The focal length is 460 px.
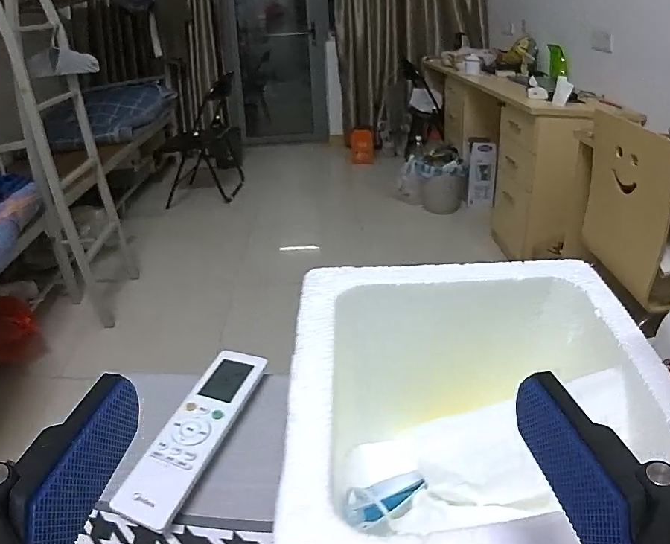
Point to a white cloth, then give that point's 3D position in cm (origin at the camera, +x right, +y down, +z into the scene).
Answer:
(487, 457), at (7.9, 9.7, 21.7)

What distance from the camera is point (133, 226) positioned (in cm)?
248.6

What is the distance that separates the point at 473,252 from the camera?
6.846 feet

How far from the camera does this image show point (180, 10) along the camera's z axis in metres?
2.840

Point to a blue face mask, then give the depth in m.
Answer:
[382, 495], 0.245 m

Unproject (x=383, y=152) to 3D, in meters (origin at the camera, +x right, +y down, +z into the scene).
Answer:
(0.378, -0.913, 3.440)

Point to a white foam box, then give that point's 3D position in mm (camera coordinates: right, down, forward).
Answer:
(316, 477), at (-6, 70, 146)

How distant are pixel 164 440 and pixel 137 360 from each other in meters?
1.336

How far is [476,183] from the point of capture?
2.430 m

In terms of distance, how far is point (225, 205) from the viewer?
2679 millimetres

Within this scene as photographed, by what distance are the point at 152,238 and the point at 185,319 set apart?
0.816m

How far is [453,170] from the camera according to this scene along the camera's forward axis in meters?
2.336

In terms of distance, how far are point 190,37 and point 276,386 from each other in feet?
11.306

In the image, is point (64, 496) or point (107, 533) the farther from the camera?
point (107, 533)

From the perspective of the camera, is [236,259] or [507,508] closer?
[507,508]

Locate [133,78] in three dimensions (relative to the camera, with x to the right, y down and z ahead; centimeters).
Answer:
(-161.9, -153.6, 319.3)

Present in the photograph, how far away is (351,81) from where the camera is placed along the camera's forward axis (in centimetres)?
330.5

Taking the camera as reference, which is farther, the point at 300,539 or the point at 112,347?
the point at 112,347

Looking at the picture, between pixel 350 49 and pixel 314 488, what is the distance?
139.11 inches

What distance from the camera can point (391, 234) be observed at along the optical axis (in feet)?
7.481

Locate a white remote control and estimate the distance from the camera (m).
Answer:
[193,439], 0.325 m
